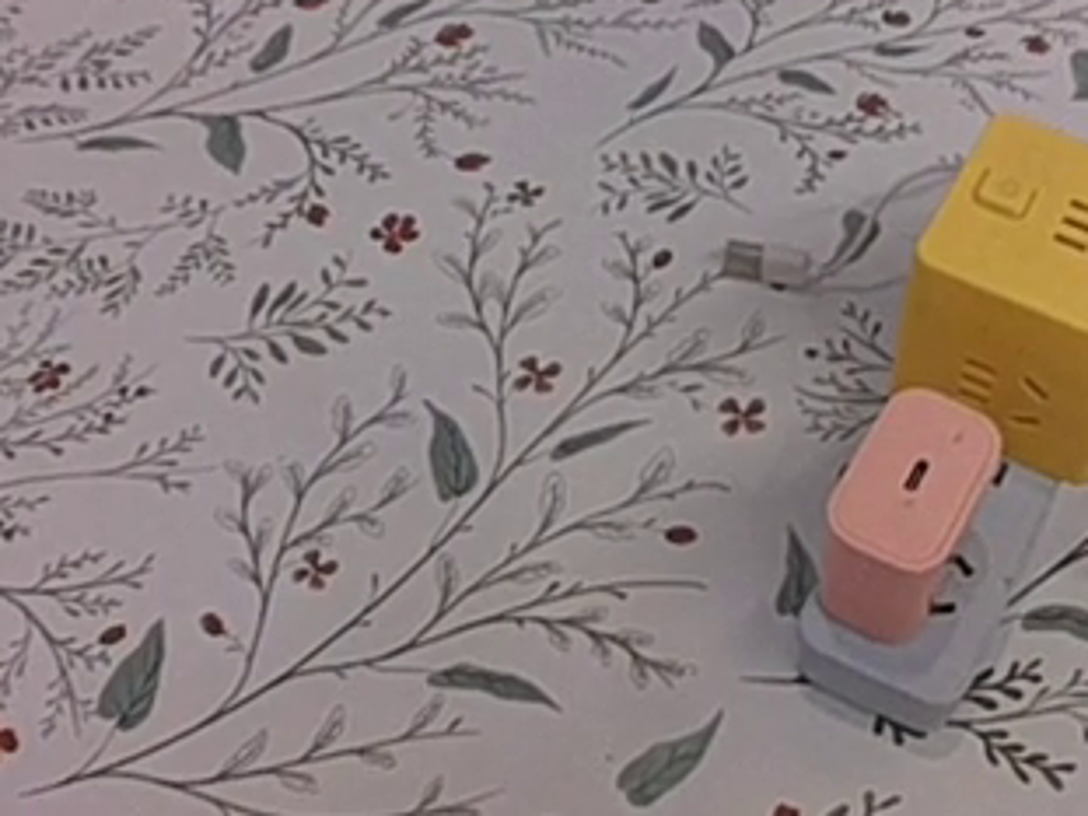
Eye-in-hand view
Q: How long is it, the pink plug? Report lengths in millimeters. Return JSON.
A: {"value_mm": 58}
Q: 70 millimetres: is the pink plug wider than that? Return JSON.
A: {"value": false}
Q: Measure how far the yellow cube socket at pixel (1051, 260) and the pink plug at pixel (904, 506) are from each other. Report lengths in millimeters. Return JSON.
A: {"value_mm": 67}
Q: Please tell me the depth of the yellow cube socket as seen from the camera. Report lengths in millimeters. Return JSON.
A: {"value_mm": 265}
